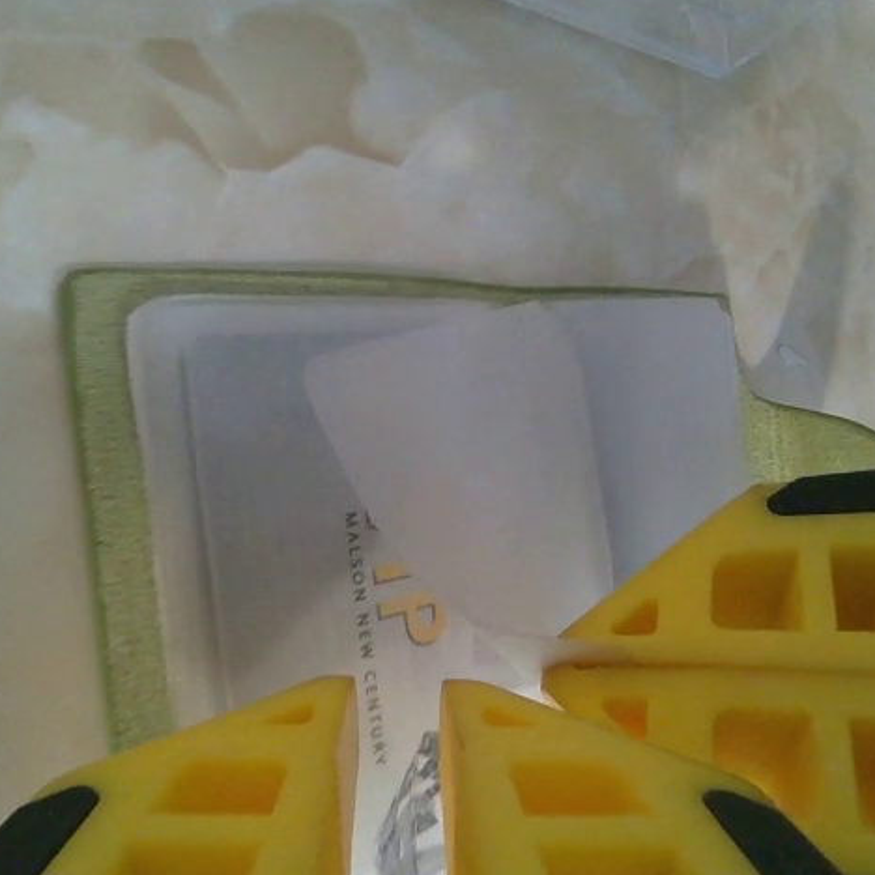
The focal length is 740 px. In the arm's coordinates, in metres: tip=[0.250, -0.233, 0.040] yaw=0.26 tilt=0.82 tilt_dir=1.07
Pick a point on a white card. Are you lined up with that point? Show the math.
White card: at (462, 460)
Where the gripper would land if lowered straight down: (299, 680)
Offset right in the image ≈ 0.031 m
Offset up in the image ≈ 0.036 m
Image right, in the arm's axes = (cos(yaw), sin(yaw)) = (cos(0.26), sin(0.26)) = (0.966, 0.257)
Image up, in the arm's axes = (-sin(yaw), cos(yaw)) = (-0.257, 0.966)
Move = offset right * image right + offset up * image up = 0.031 * (0.966, 0.257) + 0.036 * (-0.257, 0.966) = (0.021, 0.043) m
New position = tip + move = (0.250, -0.233) + (0.021, 0.043) = (0.271, -0.190) m
Length of the move = sqrt(0.021^2 + 0.043^2) = 0.048 m
Lined up (within 0.02 m)? 0.048 >= 0.02, so no
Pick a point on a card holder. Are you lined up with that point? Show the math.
Card holder: at (107, 516)
Where the gripper would land if lowered straight down: (299, 680)
Offset right in the image ≈ -0.030 m
Offset up in the image ≈ 0.026 m
Image right, in the arm's axes = (cos(yaw), sin(yaw)) = (cos(0.26), sin(0.26)) = (0.966, 0.257)
Image up, in the arm's axes = (-sin(yaw), cos(yaw)) = (-0.257, 0.966)
Move = offset right * image right + offset up * image up = -0.030 * (0.966, 0.257) + 0.026 * (-0.257, 0.966) = (-0.036, 0.017) m
New position = tip + move = (0.250, -0.233) + (-0.036, 0.017) = (0.214, -0.216) m
Length of the move = sqrt((-0.036)^2 + 0.017^2) = 0.040 m
Lined up (within 0.02 m)? 0.040 >= 0.02, so no
